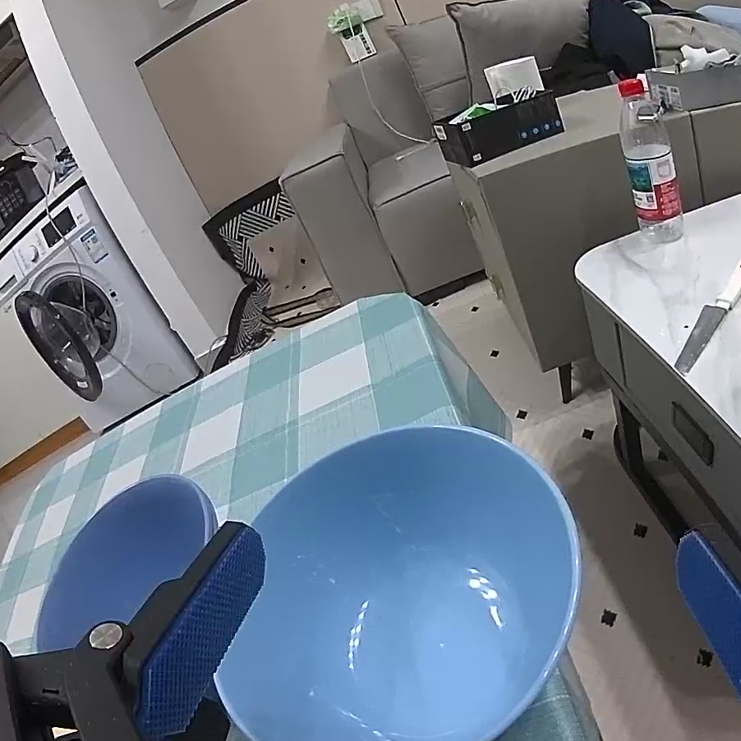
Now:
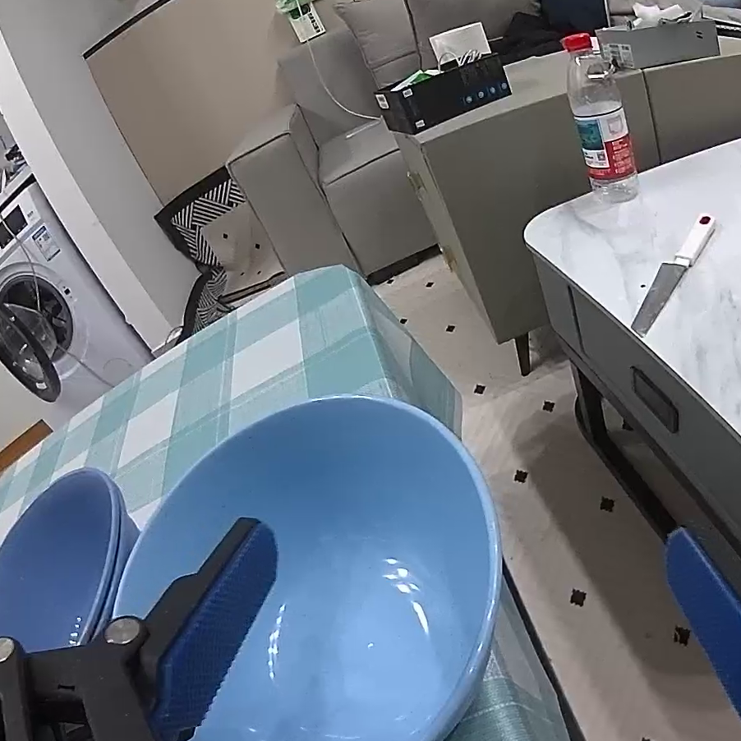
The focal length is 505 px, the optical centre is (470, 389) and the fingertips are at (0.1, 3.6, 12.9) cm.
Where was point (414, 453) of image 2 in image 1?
[495, 479]
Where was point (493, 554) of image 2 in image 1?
[574, 567]
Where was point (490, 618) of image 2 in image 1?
[569, 620]
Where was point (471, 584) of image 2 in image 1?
[547, 593]
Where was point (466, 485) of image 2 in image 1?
[548, 508]
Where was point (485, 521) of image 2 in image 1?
[568, 538]
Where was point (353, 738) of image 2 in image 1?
[428, 723]
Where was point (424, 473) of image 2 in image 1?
[503, 497]
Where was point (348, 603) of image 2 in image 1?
[423, 608]
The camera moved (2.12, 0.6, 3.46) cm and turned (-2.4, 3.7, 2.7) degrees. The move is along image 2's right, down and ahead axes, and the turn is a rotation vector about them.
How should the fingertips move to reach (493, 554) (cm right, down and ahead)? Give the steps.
Match in image 1: (574, 567)
Lens distortion: too large to triangulate
Depth by eye ~ 13.1 cm
Right of the camera ~ 0.6 cm
Down from the camera ~ 4.5 cm
Offset = (right, down, depth) - fingertips = (0.6, 4.5, 13.1) - (0.1, 3.6, 12.9) = (0.5, 0.9, 0.2) cm
Between the fingers? yes
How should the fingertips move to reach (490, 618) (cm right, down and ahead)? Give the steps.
Match in image 1: (569, 620)
Lens distortion: too large to triangulate
Depth by eye ~ 12.0 cm
Right of the camera ~ 0.5 cm
Down from the camera ~ 5.9 cm
Offset = (right, down, depth) - fingertips = (0.5, 5.9, 12.0) - (0.1, 3.6, 12.9) = (0.4, 2.3, -0.9) cm
Between the fingers? no
